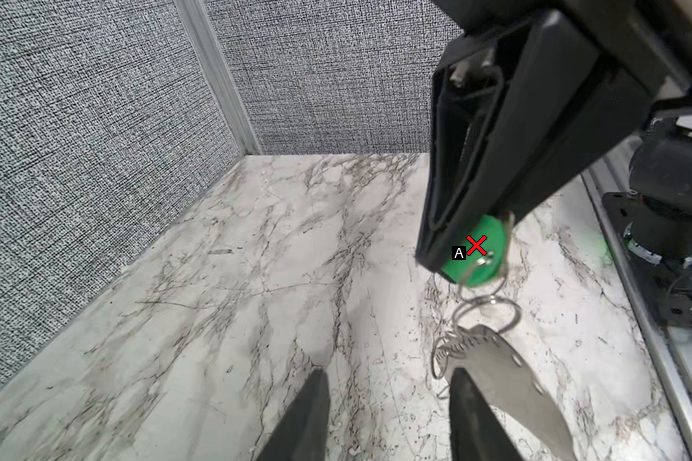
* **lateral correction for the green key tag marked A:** Right.
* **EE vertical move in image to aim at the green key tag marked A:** Up.
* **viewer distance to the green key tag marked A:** 10.3cm.
